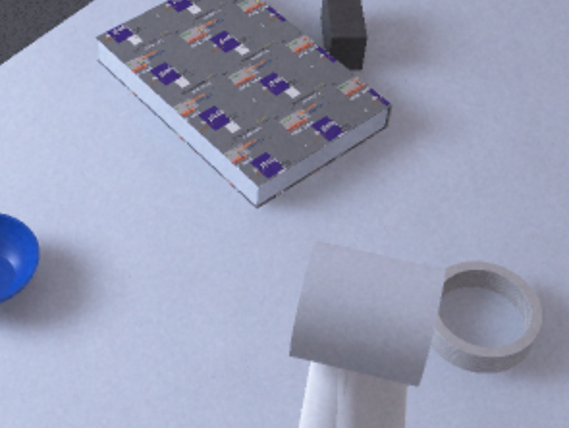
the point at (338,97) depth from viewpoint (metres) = 1.08
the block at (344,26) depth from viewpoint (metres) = 1.12
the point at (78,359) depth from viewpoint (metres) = 0.92
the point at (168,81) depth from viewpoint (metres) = 1.08
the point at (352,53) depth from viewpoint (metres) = 1.13
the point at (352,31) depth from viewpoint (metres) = 1.12
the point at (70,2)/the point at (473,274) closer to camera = point at (473,274)
